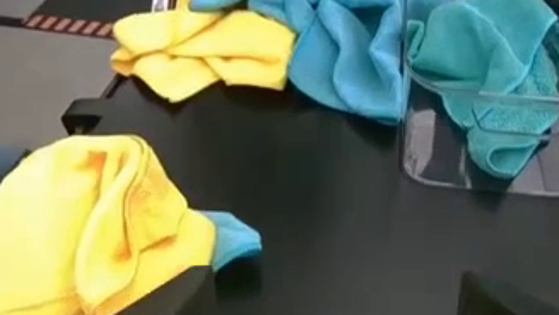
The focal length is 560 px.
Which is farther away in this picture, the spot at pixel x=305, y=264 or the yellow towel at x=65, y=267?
spot at pixel x=305, y=264
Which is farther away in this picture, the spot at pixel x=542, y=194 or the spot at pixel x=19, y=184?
spot at pixel x=542, y=194
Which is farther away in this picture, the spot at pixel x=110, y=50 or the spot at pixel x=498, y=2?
spot at pixel x=110, y=50
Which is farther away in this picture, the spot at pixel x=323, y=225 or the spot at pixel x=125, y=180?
spot at pixel x=323, y=225
